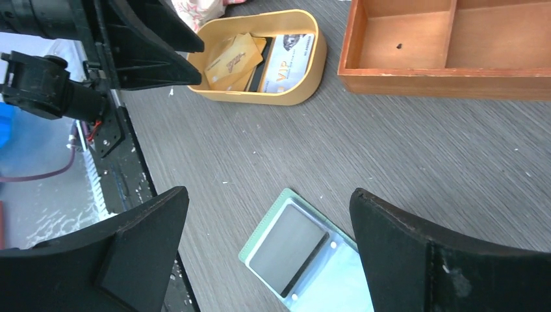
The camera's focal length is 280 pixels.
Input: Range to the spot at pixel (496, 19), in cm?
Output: about 25 centimeters
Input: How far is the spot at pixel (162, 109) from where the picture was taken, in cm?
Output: about 46 centimeters
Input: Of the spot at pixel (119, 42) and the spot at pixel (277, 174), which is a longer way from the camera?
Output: the spot at pixel (277, 174)
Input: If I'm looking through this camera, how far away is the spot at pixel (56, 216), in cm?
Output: about 55 centimeters
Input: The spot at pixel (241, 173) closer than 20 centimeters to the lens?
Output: no
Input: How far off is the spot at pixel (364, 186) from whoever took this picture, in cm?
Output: about 29 centimeters
